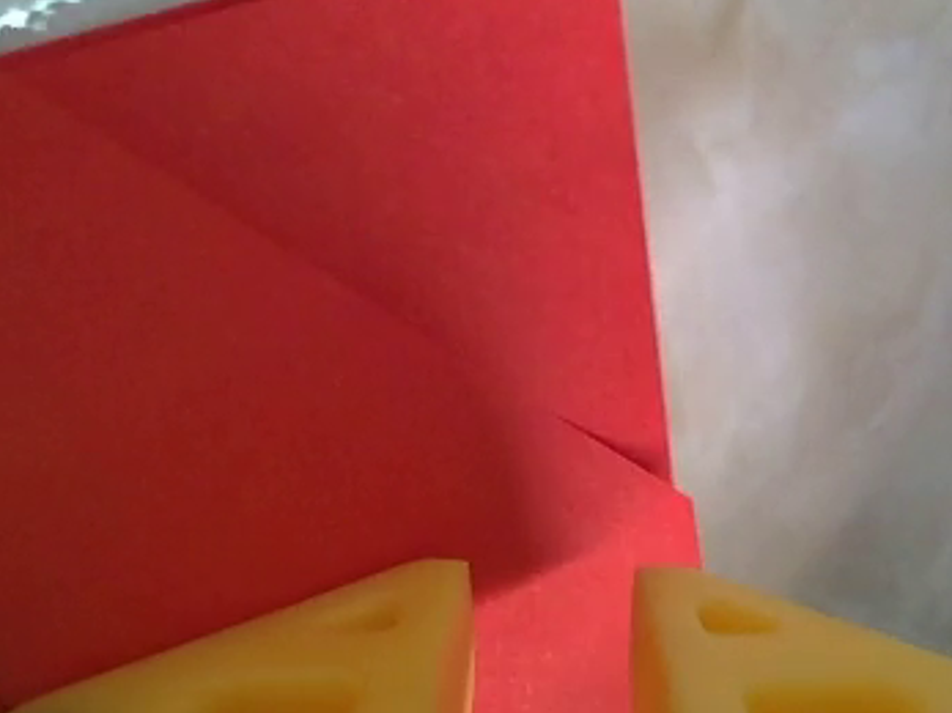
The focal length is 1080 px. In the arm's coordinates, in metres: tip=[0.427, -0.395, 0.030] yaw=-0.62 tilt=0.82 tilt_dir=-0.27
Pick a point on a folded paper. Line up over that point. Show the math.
Folded paper: pixel (237, 297)
Going straight down, the gripper lands at: (522, 596)
Offset right in the picture ≈ -0.026 m
Offset up in the picture ≈ 0.033 m
Picture right, in the arm's axes = (cos(yaw), sin(yaw)) = (cos(-0.62), sin(-0.62)) = (0.814, -0.581)
Picture up, in the arm's axes = (-sin(yaw), cos(yaw)) = (0.581, 0.814)
Move = offset right × picture right + offset up × picture up = -0.026 × (0.814, -0.581) + 0.033 × (0.581, 0.814) = (-0.002, 0.042) m
Goal = tip + move = (0.427, -0.395) + (-0.002, 0.042) = (0.425, -0.353) m
Length of the move = √((-0.002)² + 0.042²) = 0.042 m
Already lined up (within 0.02 m)? 0.042 ≥ 0.02, so no
